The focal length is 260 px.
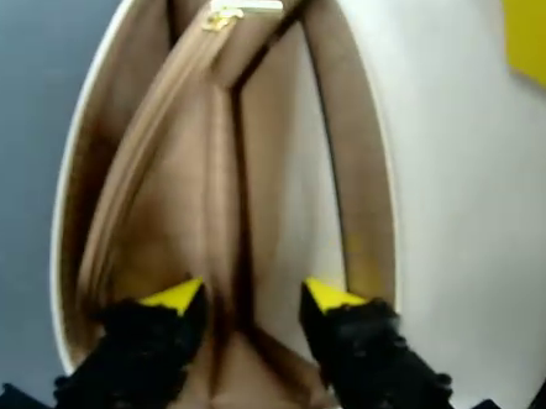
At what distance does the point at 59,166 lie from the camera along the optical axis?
0.127 meters

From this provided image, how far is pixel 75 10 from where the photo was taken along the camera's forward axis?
0.121 metres

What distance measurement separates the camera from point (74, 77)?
0.129 metres

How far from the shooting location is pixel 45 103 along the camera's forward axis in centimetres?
11.9

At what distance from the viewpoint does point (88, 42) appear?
13.1 centimetres

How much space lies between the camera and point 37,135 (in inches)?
4.62

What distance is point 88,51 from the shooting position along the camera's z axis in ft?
0.432

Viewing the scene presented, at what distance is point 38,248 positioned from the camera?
0.118 meters

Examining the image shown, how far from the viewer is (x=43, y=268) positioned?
119 millimetres
